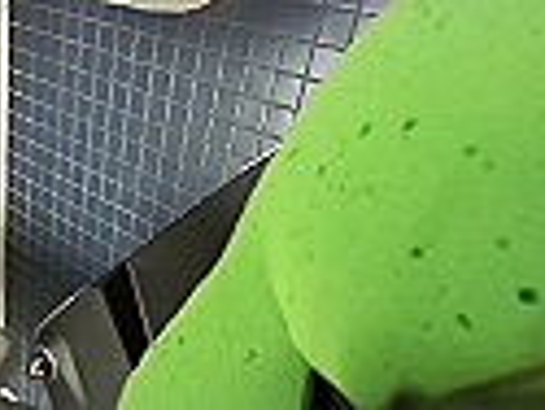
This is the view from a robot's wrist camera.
From where the camera sits, does the point at <32, 50> lie nearer than the blue mosaic floor at <154, 141>? Return a boolean. -> false
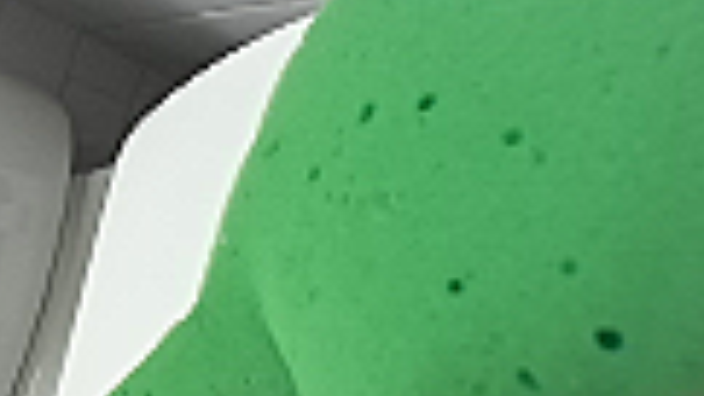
From where the camera sits, does the point at <8, 329> lie nearer than the lid at <165, 235>? Return a boolean. -> false
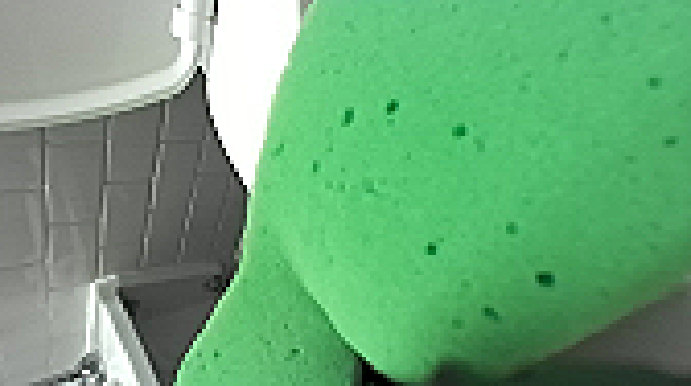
From where the camera sits, does the point at <34, 219> lie nearer than the point at <277, 55>? Return a boolean. -> false
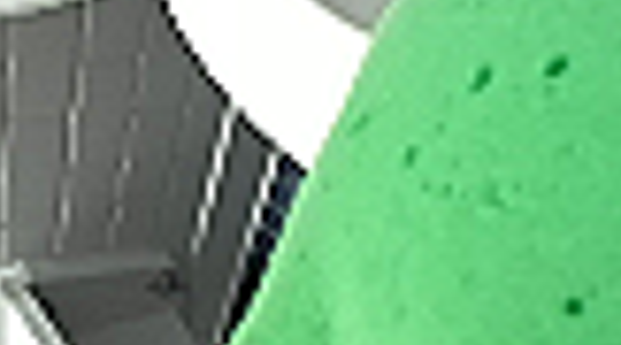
From where the camera sits, does the point at <111, 19> lie nearer than the point at <157, 341>? Return a boolean. -> true
